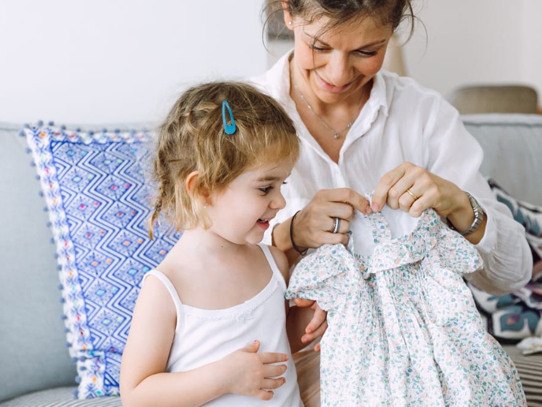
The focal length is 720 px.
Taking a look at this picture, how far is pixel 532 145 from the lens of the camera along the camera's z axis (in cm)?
204

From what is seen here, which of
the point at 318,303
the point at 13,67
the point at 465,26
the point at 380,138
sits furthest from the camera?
the point at 465,26

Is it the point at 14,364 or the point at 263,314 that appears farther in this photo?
the point at 14,364

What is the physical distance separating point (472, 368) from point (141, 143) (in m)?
0.81

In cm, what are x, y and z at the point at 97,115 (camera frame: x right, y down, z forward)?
(-42, -21, 175)

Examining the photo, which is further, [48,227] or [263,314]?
[48,227]

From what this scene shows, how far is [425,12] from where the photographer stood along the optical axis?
4839 mm

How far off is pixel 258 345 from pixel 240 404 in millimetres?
91

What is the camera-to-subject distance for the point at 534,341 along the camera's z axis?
1.67 m

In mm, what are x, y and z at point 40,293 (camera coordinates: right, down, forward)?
(-469, 184, 1493)

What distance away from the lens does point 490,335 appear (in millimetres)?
1105

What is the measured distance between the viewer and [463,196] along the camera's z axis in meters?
1.20

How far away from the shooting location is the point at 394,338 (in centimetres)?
106

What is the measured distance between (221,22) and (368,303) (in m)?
1.00

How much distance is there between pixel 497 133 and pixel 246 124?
3.86 feet

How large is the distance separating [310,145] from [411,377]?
0.48m

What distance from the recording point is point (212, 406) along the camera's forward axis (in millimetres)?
1075

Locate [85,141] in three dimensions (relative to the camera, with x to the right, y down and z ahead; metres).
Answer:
(-0.37, -0.12, 1.48)

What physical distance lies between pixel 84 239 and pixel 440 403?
0.75 m

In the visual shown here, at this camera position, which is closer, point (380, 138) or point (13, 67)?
point (380, 138)

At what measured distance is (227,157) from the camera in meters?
1.04

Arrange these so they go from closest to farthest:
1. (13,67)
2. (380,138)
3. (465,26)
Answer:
(380,138) < (13,67) < (465,26)

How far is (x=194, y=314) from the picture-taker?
1.07 metres
